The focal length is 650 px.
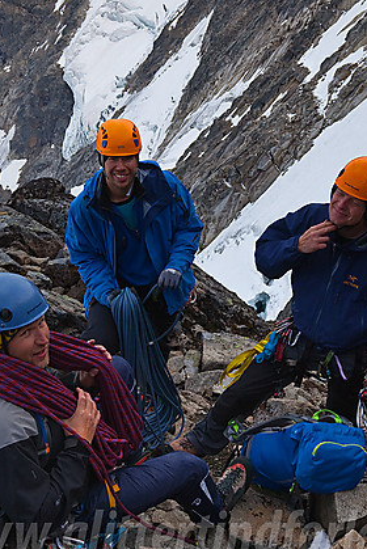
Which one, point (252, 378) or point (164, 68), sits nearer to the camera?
point (252, 378)

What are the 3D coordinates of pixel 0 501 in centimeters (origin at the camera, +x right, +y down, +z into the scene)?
(-120, 145, 443)

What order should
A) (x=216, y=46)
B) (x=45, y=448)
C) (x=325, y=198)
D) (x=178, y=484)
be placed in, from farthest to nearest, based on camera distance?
(x=216, y=46) > (x=325, y=198) > (x=178, y=484) > (x=45, y=448)

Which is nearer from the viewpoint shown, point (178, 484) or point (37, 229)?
point (178, 484)

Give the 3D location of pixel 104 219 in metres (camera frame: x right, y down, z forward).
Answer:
(-0.82, -0.57, 6.65)

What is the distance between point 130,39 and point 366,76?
54.0m

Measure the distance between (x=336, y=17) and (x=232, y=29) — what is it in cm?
1896

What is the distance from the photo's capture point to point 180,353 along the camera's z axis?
10.5 metres

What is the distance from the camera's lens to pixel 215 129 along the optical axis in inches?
1535

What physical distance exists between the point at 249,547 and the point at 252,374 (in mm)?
1554

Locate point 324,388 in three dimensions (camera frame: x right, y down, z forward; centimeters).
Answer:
(191, 152, 943)

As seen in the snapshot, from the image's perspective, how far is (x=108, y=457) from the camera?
524cm

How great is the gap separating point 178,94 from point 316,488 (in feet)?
176

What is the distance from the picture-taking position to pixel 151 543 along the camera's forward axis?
5716mm

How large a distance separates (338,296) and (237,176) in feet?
77.8

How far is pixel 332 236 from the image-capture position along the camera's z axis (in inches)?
229

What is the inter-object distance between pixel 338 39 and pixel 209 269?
15.6 m

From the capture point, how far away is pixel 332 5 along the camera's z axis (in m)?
35.3

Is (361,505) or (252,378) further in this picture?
(252,378)

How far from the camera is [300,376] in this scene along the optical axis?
6.66 m

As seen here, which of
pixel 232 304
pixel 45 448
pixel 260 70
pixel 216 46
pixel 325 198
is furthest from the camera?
pixel 216 46

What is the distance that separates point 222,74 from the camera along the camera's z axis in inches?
1897

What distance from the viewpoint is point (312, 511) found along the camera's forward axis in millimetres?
5728
